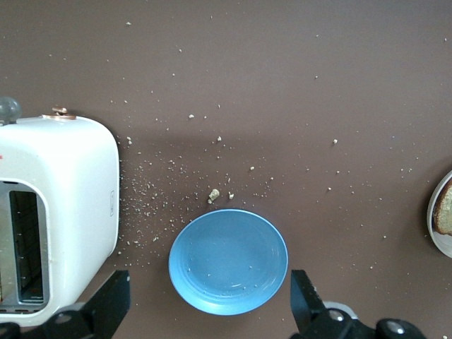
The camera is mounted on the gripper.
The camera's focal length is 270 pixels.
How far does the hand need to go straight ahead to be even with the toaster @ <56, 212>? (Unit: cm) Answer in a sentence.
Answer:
Counting only the direction the gripper points, the toaster @ <56, 212> is ahead of the jaw tips by 10.5 cm.
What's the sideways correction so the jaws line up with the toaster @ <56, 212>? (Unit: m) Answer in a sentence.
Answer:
The left/right displacement of the toaster @ <56, 212> relative to the tool tip is 0.159 m to the left.
